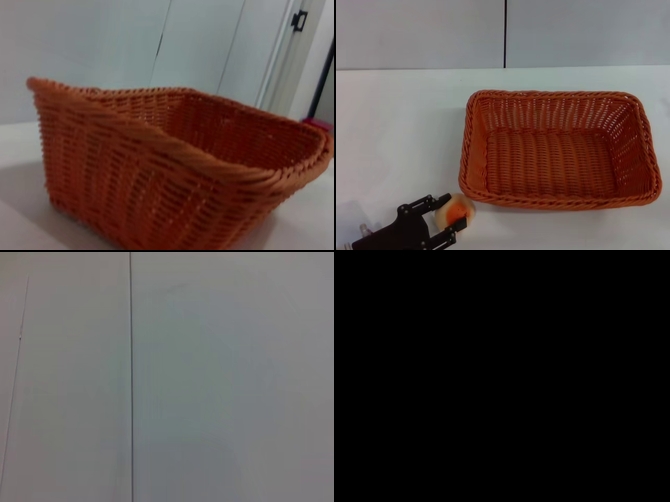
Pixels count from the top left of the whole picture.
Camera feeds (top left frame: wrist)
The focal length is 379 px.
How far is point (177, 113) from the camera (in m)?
0.501
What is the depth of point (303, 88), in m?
2.717
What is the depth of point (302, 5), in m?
2.440
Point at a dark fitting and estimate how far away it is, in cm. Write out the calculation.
Position in the image: (300, 19)
Endpoints: (295, 31), (301, 10)
Size in the image = sqrt((301 - 295)^2 + (31 - 10)^2) = 22 px
True size: about 13.8 cm
Depth = focal length * true size / size in the image = 379 * 13.8 / 22 = 237.7 cm
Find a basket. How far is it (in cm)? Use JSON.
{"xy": [184, 163], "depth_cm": 21.0}
